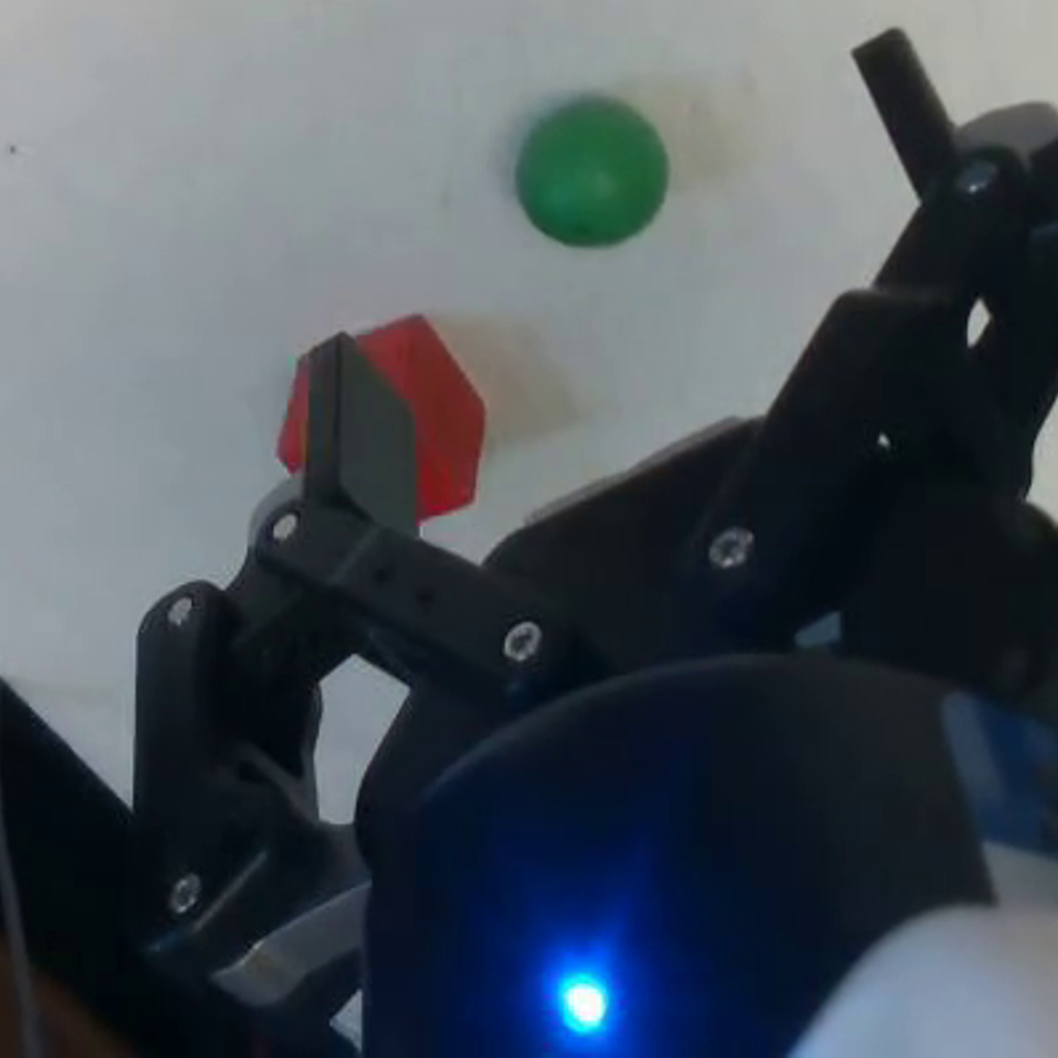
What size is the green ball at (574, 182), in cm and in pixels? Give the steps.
True size ≈ 4.3 cm
Edges: (524, 208), (660, 140)
Size in the image = √((660 − 524)² + (208 − 140)²) = 152 px
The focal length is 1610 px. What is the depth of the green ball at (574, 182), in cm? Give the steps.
Distance = focal length × true size / size in the image = 1610 × 4.3 / 152 = 45.5 cm
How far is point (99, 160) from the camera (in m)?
0.52
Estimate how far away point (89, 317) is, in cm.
56.6
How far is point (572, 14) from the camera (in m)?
0.46
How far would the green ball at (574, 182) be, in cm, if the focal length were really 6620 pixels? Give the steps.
Distance = focal length × true size / size in the image = 6620 × 4.3 / 152 = 187.3 cm
